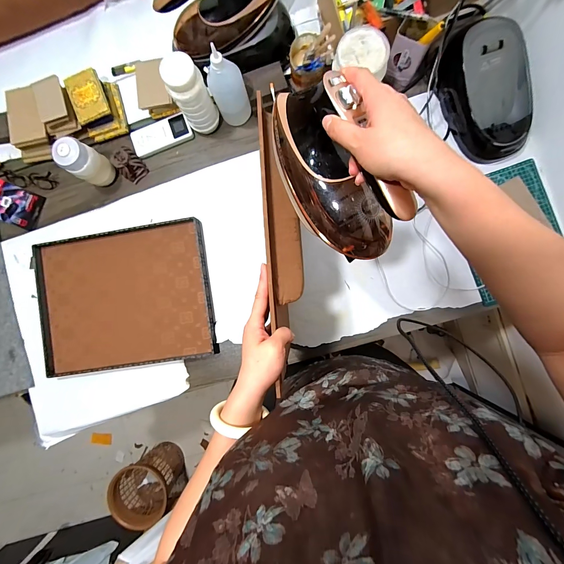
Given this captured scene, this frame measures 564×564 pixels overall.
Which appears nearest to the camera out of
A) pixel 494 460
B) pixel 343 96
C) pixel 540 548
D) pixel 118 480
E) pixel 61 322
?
pixel 540 548

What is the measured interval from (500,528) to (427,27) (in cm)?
84.2

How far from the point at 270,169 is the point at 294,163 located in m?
0.044

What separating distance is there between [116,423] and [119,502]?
414mm

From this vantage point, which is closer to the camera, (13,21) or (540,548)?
(540,548)

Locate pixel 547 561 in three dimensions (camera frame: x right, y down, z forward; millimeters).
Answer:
(131, 138, 136)

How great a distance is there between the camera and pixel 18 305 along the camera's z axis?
0.739 meters

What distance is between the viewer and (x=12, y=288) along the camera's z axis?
0.746m

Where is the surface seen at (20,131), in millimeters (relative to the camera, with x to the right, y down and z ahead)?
(-685, -395, 722)

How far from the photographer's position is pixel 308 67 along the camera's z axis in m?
0.598

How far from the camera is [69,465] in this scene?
1.513m

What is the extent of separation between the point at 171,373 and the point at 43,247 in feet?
1.565

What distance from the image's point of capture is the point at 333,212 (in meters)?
0.361

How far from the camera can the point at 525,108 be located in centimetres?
62.2

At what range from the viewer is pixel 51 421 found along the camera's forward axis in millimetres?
751

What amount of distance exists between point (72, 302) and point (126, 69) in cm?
63.7

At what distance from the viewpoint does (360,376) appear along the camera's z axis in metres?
0.324

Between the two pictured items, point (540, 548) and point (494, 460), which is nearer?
point (540, 548)

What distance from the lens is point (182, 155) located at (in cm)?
73.7

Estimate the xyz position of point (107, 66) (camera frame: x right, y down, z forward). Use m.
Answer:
(-0.482, -0.596, 0.761)

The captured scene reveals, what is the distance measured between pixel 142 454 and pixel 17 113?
1.564 metres

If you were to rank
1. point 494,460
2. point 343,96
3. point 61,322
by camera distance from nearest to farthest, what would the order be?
point 494,460 < point 343,96 < point 61,322

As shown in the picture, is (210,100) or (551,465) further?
(210,100)
